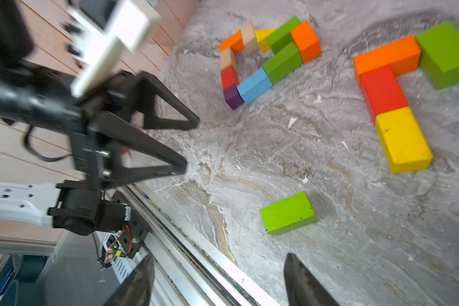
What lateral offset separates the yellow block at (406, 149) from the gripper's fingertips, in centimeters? Right: 18.6 cm
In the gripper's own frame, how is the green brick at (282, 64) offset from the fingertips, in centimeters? Right: 10.4 cm / up: 7.2 cm / forward: 30.4 cm
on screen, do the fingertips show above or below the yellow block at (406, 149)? Below
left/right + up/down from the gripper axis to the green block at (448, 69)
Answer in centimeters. Right: 23.4 cm / up: 7.4 cm
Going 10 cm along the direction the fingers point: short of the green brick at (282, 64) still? Yes
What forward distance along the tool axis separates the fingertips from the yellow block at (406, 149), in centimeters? About 11.5 cm
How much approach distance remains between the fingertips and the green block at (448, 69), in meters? About 0.154 m
